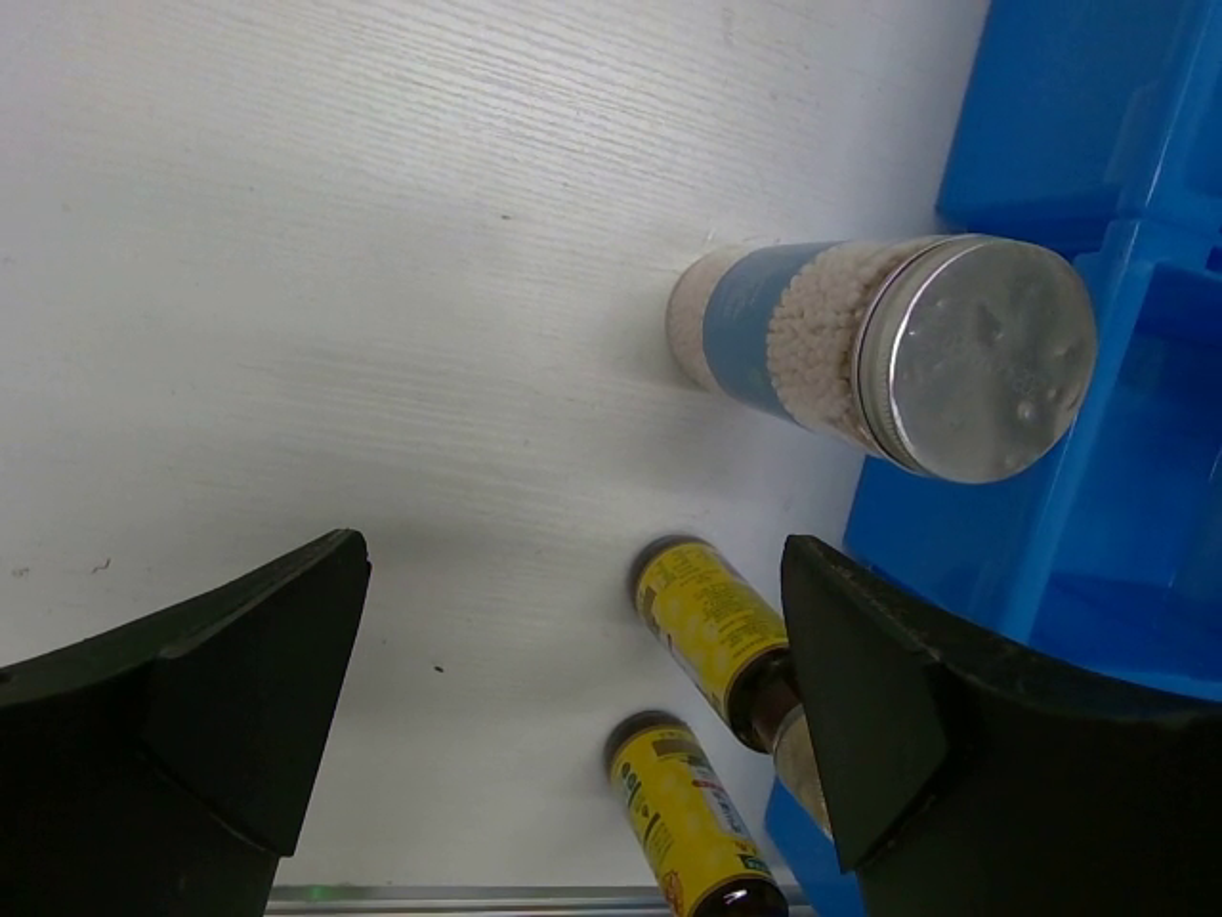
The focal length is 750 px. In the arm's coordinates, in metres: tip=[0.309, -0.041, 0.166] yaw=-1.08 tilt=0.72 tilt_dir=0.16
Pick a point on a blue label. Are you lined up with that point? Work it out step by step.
Blue label: pixel (745, 297)
Going straight down, the gripper lands at: (481, 431)
Offset right in the picture ≈ 0.077 m
Offset up in the picture ≈ 0.050 m
Picture right, in the arm's axes = (cos(yaw), sin(yaw)) = (cos(-1.08), sin(-1.08)) = (0.471, -0.882)
Picture up, in the arm's axes = (-sin(yaw), cos(yaw)) = (0.882, 0.471)
Move = offset right × picture right + offset up × picture up = 0.077 × (0.471, -0.882) + 0.050 × (0.882, 0.471) = (0.080, -0.044) m
Goal = tip + move = (0.309, -0.041) + (0.080, -0.044) = (0.389, -0.085) m
Distance to move = √(0.080² + (-0.044)²) = 0.091 m
Lined up (within 0.02 m)? 0.091 ≥ 0.02, so no
